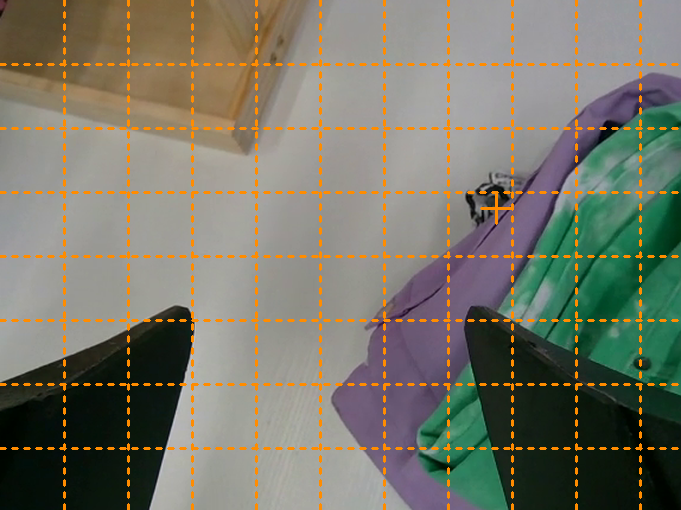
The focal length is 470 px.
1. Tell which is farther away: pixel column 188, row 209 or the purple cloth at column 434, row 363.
pixel column 188, row 209
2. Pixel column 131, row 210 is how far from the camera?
52.1 cm
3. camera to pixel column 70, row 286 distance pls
50.7 cm
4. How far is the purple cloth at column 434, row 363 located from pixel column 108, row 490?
22.9 cm
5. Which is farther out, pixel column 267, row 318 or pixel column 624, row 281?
pixel column 267, row 318
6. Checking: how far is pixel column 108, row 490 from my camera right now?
9.5 cm
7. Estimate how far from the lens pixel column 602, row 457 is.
7.5 cm
